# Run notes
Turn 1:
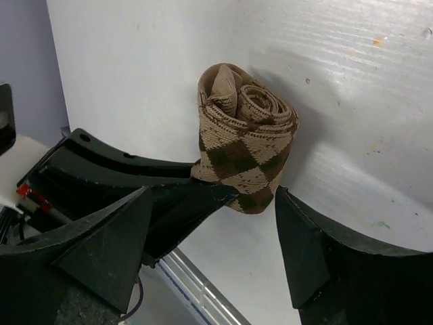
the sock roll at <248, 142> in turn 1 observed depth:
15.2 cm
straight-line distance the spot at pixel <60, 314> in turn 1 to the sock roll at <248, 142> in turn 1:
11.2 cm
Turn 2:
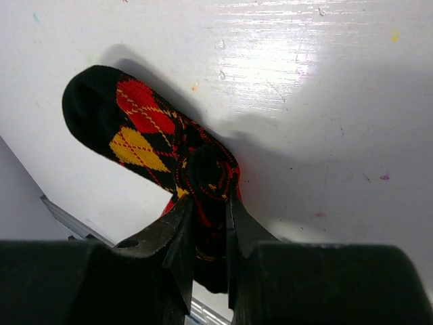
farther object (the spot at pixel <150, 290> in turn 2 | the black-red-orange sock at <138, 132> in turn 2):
The black-red-orange sock at <138, 132> in turn 2
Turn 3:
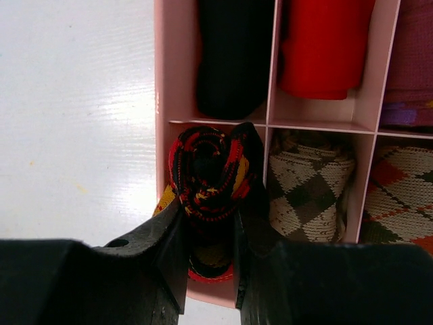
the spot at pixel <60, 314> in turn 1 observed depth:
7.1 cm
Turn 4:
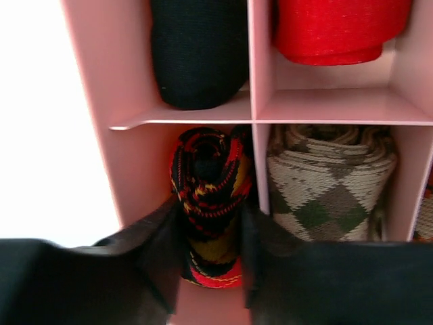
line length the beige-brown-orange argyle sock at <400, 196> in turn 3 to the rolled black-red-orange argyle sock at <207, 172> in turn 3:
11.7 cm
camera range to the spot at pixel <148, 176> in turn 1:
18.9 cm
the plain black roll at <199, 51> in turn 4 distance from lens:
11.3 cm
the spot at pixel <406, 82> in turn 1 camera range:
13.5 cm
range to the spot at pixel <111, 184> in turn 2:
29.9 cm
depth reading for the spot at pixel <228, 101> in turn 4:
13.6 cm
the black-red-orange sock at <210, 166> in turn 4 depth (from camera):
12.5 cm
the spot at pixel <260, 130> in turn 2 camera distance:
12.9 cm
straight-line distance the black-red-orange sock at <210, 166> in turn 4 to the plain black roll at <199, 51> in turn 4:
5.1 cm
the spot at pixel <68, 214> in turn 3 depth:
30.6 cm
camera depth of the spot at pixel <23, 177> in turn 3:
31.1 cm
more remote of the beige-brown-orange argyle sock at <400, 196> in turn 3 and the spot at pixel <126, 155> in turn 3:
The spot at pixel <126, 155> in turn 3
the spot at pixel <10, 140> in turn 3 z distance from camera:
30.4 cm
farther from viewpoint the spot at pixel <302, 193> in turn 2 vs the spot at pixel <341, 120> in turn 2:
The spot at pixel <302, 193> in turn 2
